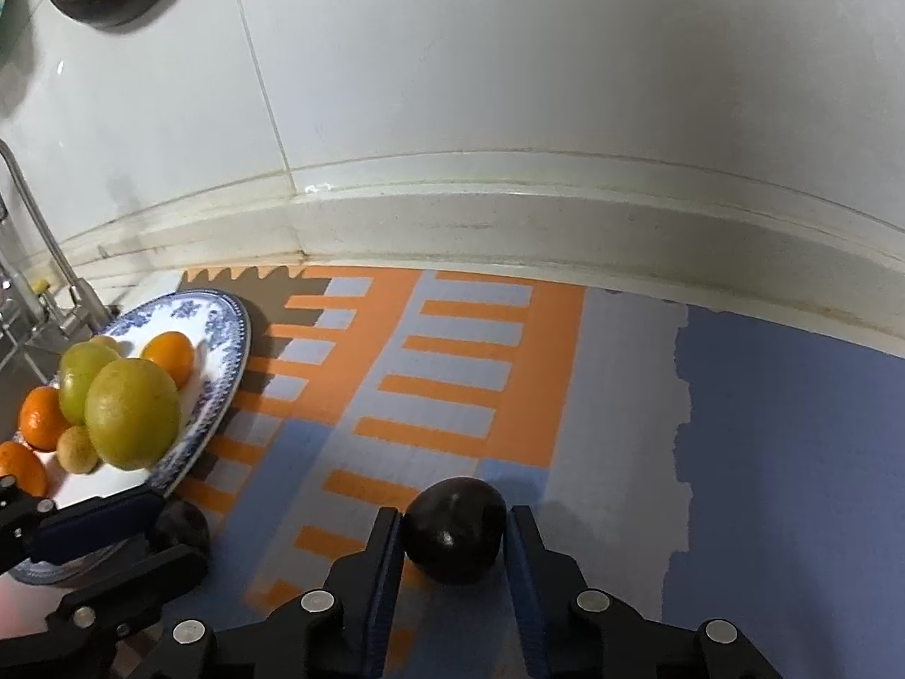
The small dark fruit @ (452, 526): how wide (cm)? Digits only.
2.6
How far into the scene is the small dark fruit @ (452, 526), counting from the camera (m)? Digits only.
0.107
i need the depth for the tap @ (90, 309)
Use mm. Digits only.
288
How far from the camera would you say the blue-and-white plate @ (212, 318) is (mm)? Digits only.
228
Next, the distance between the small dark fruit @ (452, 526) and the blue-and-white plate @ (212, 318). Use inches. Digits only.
8.0
